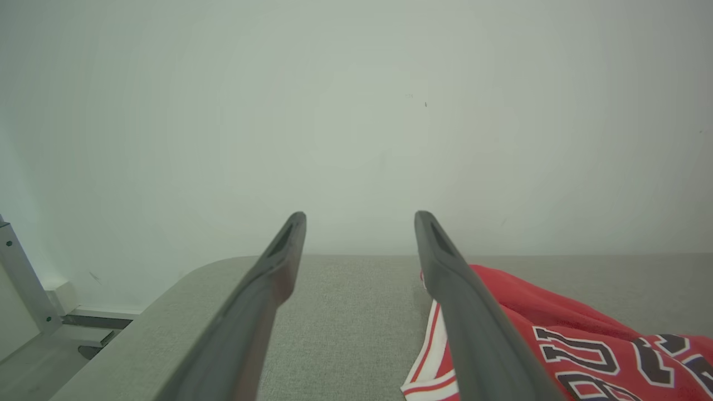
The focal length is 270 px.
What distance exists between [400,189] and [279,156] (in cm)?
26.4

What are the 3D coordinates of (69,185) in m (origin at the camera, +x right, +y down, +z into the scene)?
(-0.704, -0.072, 0.628)

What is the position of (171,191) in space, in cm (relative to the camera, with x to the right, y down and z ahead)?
(-42.7, -5.2, 61.5)

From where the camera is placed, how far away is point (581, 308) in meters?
0.262

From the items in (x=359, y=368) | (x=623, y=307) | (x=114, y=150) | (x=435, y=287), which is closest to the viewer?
(x=435, y=287)

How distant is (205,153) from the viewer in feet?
1.908

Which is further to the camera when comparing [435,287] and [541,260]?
[541,260]

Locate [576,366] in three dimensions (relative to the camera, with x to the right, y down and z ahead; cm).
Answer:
(16.7, 11.7, 19.9)

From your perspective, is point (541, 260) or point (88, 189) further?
point (88, 189)

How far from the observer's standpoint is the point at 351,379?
0.245 m

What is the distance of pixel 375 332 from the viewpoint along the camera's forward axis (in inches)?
11.58

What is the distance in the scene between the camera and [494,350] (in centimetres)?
6.0

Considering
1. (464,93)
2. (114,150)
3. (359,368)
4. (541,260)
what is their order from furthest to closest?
1. (114,150)
2. (464,93)
3. (541,260)
4. (359,368)

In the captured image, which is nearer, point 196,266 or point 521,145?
point 521,145

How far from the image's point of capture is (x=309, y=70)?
51.8cm

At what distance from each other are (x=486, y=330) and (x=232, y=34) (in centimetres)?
63.7

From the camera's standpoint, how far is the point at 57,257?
2.299 feet

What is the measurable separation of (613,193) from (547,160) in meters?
0.171

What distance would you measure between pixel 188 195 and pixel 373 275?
0.483 metres

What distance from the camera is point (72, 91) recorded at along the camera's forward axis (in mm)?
555

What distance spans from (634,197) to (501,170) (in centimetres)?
30.4

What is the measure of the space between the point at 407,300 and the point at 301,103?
0.421m

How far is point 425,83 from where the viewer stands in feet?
1.680
